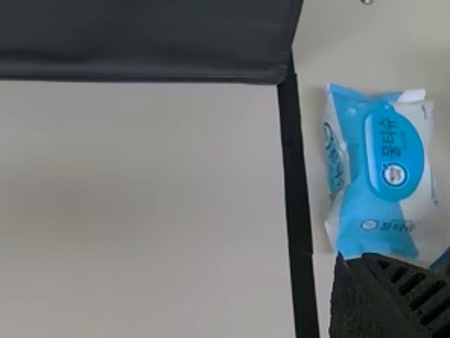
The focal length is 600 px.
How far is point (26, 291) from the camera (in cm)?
45.7
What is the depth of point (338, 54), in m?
0.561
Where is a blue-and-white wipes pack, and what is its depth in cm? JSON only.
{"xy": [386, 212], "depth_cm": 43.5}
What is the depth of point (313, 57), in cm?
55.8
